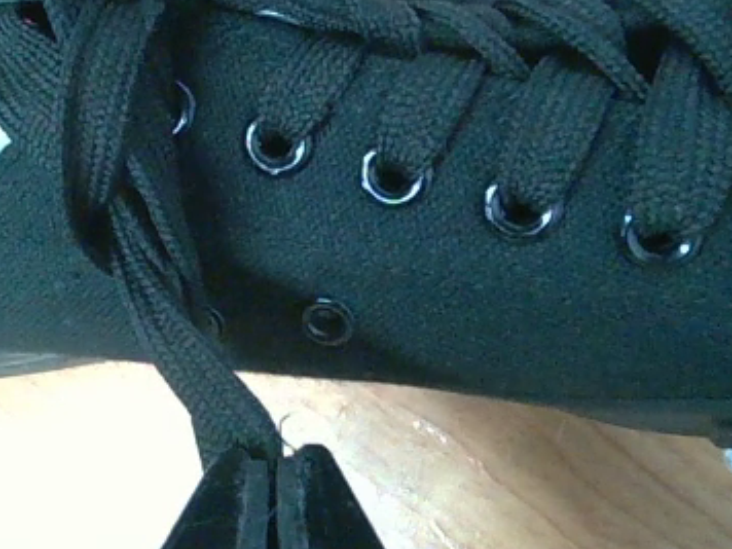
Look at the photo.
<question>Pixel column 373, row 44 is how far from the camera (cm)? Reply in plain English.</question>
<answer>Measured from the camera, pixel column 373, row 44 is 10.5 centimetres away.</answer>
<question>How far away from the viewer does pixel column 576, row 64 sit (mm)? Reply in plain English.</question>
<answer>The camera sees pixel column 576, row 64 at a depth of 104 millimetres.</answer>
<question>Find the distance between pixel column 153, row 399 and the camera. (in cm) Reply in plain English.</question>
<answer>Looking through the camera, pixel column 153, row 399 is about 16.5 centimetres away.</answer>
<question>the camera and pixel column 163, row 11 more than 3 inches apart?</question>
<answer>Yes.</answer>
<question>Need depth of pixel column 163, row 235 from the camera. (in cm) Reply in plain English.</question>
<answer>The camera sees pixel column 163, row 235 at a depth of 10.0 centimetres.</answer>
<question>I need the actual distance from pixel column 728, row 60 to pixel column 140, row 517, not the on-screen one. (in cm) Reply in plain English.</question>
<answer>The straight-line distance between pixel column 728, row 60 and pixel column 140, row 517 is 13.2 centimetres.</answer>
